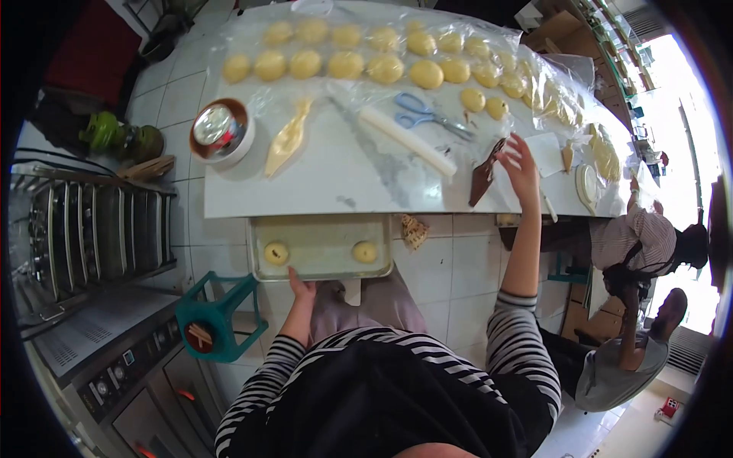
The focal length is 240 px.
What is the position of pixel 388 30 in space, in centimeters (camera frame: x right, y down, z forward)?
(5.1, -47.1, 39.1)

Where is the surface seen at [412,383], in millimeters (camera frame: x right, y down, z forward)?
(44, 145, 191)

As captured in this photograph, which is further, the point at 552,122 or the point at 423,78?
the point at 552,122

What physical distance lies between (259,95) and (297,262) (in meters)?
0.45

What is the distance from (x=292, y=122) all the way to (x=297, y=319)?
43.0cm

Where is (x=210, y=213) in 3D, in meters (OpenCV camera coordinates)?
(-0.315, -0.041, 0.398)

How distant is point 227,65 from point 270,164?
0.28m

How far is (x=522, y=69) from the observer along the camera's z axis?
44.5 cm

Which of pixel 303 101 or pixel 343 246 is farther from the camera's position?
pixel 343 246

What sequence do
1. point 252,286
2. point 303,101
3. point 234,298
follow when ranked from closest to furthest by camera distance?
1. point 303,101
2. point 234,298
3. point 252,286

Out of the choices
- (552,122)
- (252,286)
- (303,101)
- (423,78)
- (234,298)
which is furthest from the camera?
(252,286)

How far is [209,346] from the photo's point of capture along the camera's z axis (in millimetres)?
694

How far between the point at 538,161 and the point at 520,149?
0.25m

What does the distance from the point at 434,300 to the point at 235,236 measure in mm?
1235

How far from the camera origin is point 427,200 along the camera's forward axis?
470 mm

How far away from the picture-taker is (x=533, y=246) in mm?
329

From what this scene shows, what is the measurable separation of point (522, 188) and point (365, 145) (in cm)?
30.5

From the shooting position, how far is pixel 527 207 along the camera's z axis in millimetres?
333

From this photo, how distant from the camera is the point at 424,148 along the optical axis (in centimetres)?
45.6

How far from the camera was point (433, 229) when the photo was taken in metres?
1.32

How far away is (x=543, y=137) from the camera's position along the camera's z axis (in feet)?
1.64

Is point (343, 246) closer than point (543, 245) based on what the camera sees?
Yes

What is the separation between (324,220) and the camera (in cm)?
63.3
